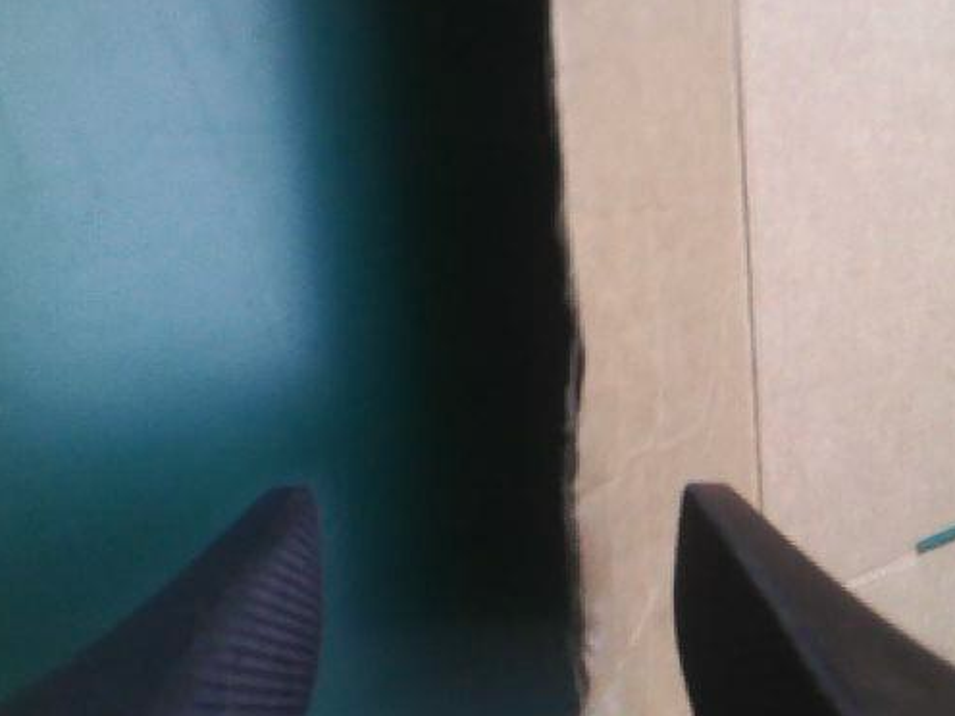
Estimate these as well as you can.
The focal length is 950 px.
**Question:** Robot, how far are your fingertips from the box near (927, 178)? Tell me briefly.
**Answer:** Distance from the claw tips to the box near (927, 178) is estimated at 184 millimeters.

